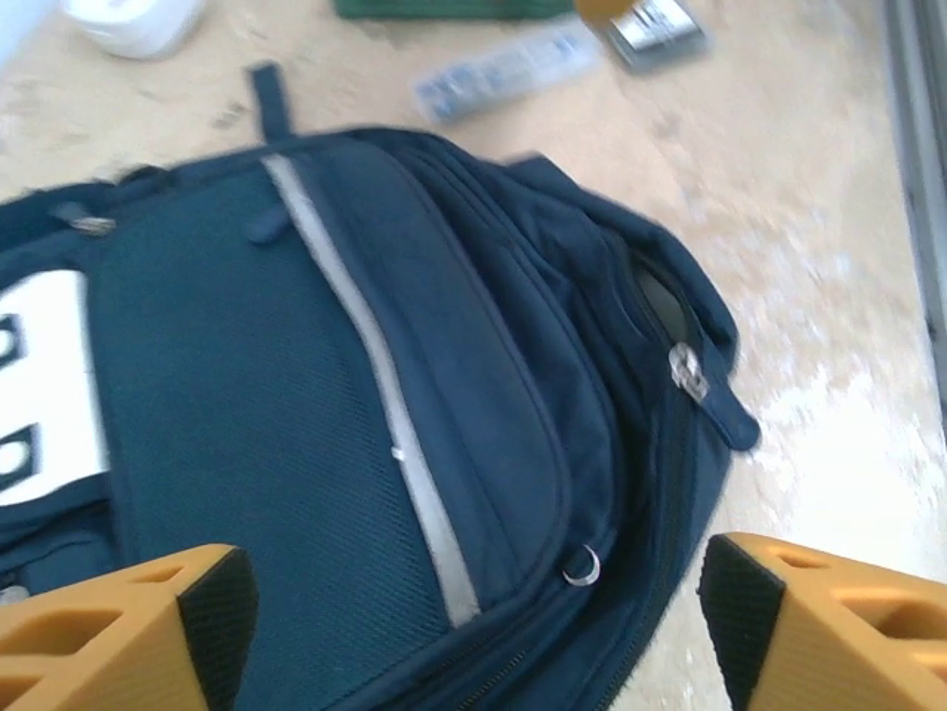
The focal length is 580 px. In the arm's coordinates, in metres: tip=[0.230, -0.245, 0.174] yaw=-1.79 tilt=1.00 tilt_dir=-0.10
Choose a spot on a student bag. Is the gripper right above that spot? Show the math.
Student bag: at (370, 415)
Where the gripper would land: (526, 625)
Error right in the picture ≈ -0.055 m
Error up in the picture ≈ 0.071 m
Picture right, in the arm's axes = (cos(yaw), sin(yaw)) = (cos(-1.79), sin(-1.79)) = (-0.217, -0.976)
Picture up, in the arm's axes = (-sin(yaw), cos(yaw)) = (0.976, -0.217)
Move = error right · picture right + error up · picture up = -0.055 · (-0.217, -0.976) + 0.071 · (0.976, -0.217) = (0.081, 0.038) m
Goal = tip + move = (0.230, -0.245) + (0.081, 0.038) = (0.311, -0.207) m
Length of the move = √(0.081² + 0.038²) = 0.089 m
Lined up (within 0.02 m)? 0.089 ≥ 0.02, so no
